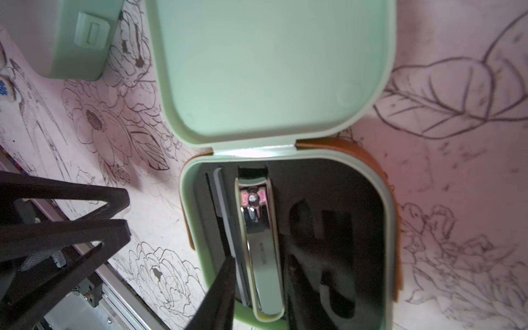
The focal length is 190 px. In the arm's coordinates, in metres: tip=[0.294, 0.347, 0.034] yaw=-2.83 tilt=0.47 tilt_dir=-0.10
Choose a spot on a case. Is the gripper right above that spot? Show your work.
Case: at (274, 71)
Where the gripper would land: (263, 262)
Gap right in the image: about 0.003 m
Gap up in the image: about 0.087 m
Image right, in the arm's axes = (cos(yaw), sin(yaw)) = (cos(-2.83), sin(-2.83)) = (-0.952, -0.307)
Image up, in the arm's axes = (-sin(yaw), cos(yaw)) = (0.307, -0.952)
Move = gap right * image right + gap up * image up = 0.003 * (-0.952, -0.307) + 0.087 * (0.307, -0.952) = (0.024, -0.084) m
New position = tip + move = (0.294, 0.347) + (0.024, -0.084) = (0.318, 0.263) m
Distance to move = sqrt(0.024^2 + (-0.084)^2) = 0.087 m
Lined up (within 0.02 m)? 0.087 >= 0.02, so no
